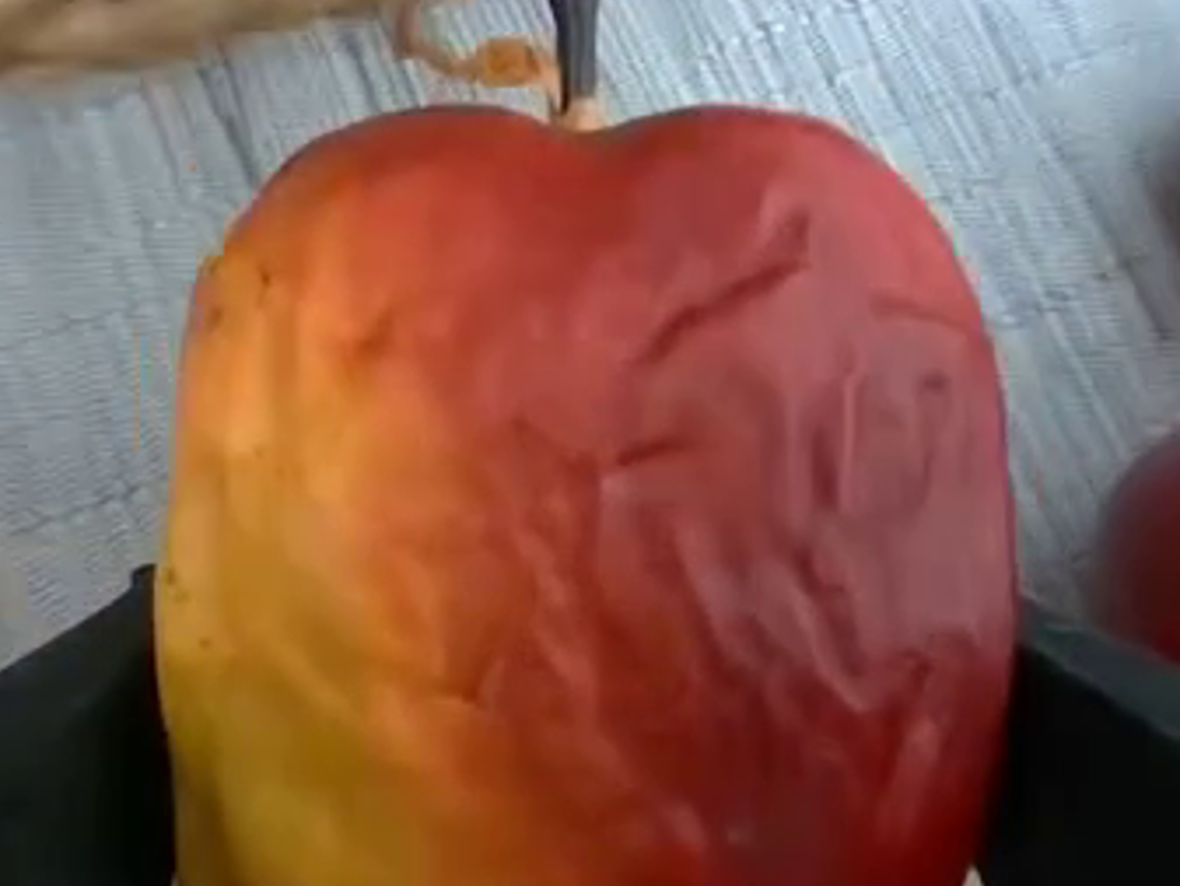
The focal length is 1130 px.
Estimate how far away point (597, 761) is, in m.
0.070
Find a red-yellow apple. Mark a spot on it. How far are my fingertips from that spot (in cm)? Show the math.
Where the fingertips would meet: pixel (578, 611), depth ≈ 10.9 cm
Red-yellow apple: pixel (579, 551), depth ≈ 7.0 cm
Ahead = object depth − fingertip depth = 7.0 − 10.9 = -3.9 cm
Right of the fingertips ≈ -0.4 cm
Down from the fingertips ≈ -1.0 cm
Straight-line distance = √(ahead² + right² + down²) = √((-3.9)² + (-0.4)² + (-1.0)²) = 4.0 cm
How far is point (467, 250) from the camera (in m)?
0.074
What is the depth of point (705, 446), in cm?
7.2
